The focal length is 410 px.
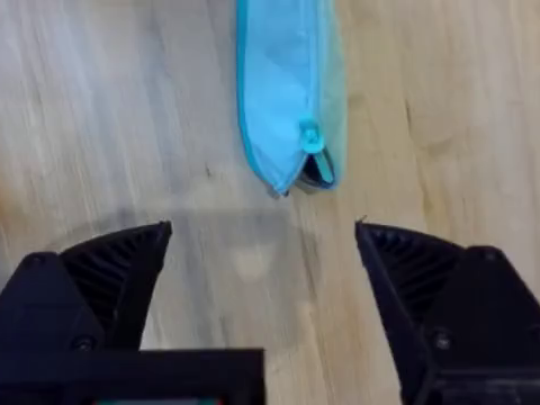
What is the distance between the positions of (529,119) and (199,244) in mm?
379

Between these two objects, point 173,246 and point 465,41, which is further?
point 465,41

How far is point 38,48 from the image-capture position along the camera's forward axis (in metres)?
0.343

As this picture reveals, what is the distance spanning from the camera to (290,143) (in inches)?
12.34

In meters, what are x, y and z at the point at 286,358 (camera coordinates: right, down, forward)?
(0.016, 0.154, 0.408)

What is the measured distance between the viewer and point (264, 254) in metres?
0.397

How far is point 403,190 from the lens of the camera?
1.394 feet

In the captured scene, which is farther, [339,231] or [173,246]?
[339,231]

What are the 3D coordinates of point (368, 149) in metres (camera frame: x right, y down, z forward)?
(0.098, -0.054, 0.414)

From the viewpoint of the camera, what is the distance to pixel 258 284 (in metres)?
0.398

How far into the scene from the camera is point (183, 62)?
1.214 feet

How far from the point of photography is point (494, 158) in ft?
1.467

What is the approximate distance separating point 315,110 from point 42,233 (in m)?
0.257

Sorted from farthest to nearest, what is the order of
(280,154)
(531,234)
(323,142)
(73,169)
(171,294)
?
(531,234), (171,294), (73,169), (280,154), (323,142)

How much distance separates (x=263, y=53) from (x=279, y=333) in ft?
0.856

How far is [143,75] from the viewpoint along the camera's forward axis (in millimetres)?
363

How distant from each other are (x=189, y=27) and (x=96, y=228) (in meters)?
0.200

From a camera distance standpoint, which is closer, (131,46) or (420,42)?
(131,46)

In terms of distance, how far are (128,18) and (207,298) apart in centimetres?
26.4

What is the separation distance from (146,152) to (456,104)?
0.318m

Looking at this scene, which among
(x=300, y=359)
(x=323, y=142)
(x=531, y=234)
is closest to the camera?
(x=323, y=142)

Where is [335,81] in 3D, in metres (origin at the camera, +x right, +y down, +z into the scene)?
(0.051, -0.094, 0.320)

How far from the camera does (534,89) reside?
0.455m
